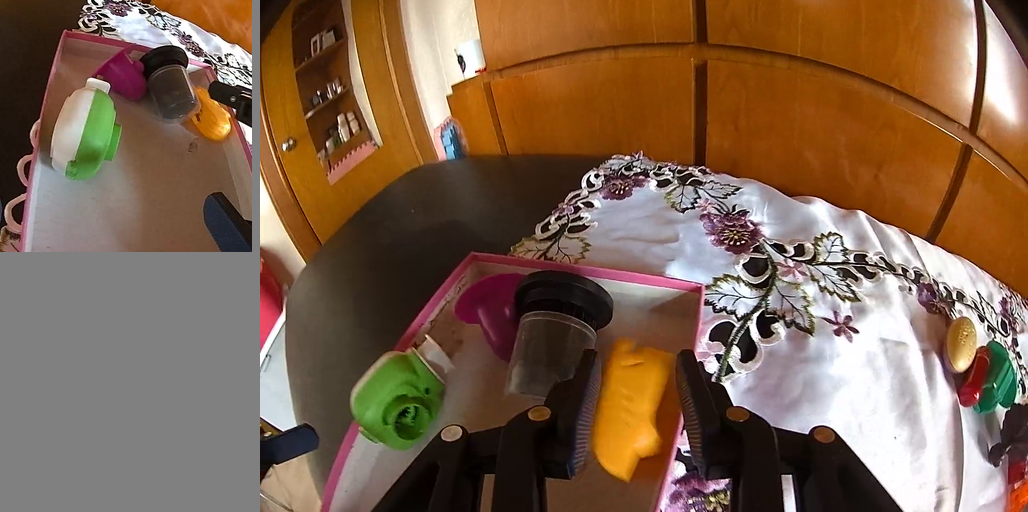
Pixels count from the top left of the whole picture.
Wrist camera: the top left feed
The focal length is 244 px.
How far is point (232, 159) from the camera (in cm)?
22.2
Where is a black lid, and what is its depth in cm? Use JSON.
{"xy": [165, 57], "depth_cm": 22.7}
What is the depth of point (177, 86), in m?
0.216
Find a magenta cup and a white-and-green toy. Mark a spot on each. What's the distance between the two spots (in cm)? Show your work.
Magenta cup: pixel (124, 78), depth ≈ 22.8 cm
White-and-green toy: pixel (84, 134), depth ≈ 14.3 cm
Difference in the image plane ≈ 5.7 cm
Depth difference = 22.8 − 14.3 = 8.5 cm
Straight-line distance = √(difference in the image plane² + depth difference²) = √(5.7² + 8.5²) = 10.2 cm
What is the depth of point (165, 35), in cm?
36.5
